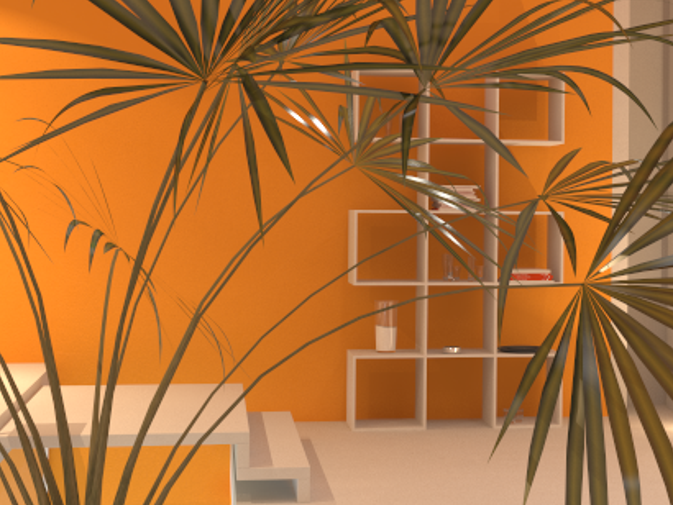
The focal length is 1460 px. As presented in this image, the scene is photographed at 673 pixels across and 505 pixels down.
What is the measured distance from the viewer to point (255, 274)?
27.5 ft

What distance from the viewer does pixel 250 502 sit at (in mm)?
6166

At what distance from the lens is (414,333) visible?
847cm

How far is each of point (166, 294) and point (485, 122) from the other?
206cm

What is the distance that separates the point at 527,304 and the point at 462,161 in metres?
0.93

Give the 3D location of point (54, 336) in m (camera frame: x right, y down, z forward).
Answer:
(-1.55, 0.46, 8.31)

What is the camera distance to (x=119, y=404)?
6.98 m

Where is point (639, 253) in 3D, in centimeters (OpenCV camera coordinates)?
(191, 1, 908)

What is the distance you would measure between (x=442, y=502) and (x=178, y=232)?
2.85 meters

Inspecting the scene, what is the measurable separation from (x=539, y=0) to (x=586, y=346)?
6.43 meters

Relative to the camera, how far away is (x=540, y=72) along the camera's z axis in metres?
2.97

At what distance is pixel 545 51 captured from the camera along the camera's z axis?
2.75 metres

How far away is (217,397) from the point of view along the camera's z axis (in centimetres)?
720

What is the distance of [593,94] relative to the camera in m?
8.52

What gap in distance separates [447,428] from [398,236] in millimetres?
1146

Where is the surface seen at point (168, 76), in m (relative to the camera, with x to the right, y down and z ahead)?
(-0.27, -0.29, 2.38)

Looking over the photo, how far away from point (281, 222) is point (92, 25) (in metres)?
1.52

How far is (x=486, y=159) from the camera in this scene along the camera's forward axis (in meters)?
8.36
